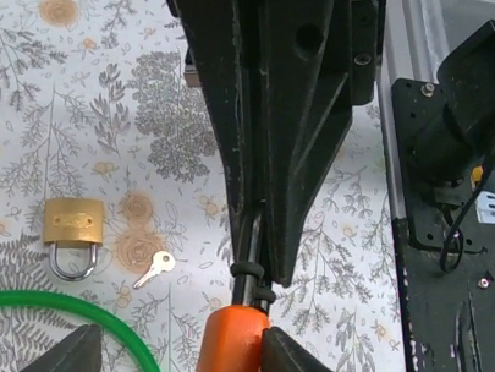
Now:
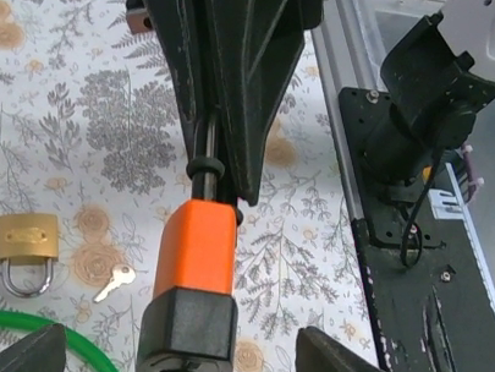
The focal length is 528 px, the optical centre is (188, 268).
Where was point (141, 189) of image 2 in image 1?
[185, 177]
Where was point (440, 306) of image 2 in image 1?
[474, 313]
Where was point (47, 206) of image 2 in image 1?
[93, 190]
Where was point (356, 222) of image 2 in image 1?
[397, 221]
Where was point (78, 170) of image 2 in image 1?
[126, 155]
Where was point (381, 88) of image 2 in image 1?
[438, 82]
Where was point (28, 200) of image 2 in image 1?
[76, 183]
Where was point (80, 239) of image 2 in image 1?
[123, 224]
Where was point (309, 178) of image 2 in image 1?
[354, 173]
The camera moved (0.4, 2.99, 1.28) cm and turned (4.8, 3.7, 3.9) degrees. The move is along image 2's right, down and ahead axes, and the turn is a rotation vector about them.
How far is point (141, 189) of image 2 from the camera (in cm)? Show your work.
Same point in image 1: (185, 177)
Lens distortion: small
With the camera's turn undone = (185, 177) rotated by (-4.8, -3.7, -3.9) degrees = (146, 223)
Shift in y = 223 - 189 = 34 px
Pixels from centre = 223 - 268 = -45 px
Depth = (focal length · move down - pixels from centre · move ahead) / shift = (528 · 2.99 - (-45) · 1.28) / 34 = (1578.72 - (-57.6)) / 34 = 1636.32 / 34 = 48.1 cm
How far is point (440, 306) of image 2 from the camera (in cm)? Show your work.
Same point in image 1: (474, 313)
Lens distortion: small
With the camera's turn undone = (474, 313) rotated by (-4.8, -3.7, -3.9) degrees = (437, 338)
Shift in y = 338 - 306 = 32 px
Pixels from centre = 338 - 268 = 70 px
Depth = (focal length · move down - pixels from centre · move ahead) / shift = (528 · 2.99 - 70 · 1.28) / 32 = (1578.72 - 89.6) / 32 = 1489.12 / 32 = 46.5 cm
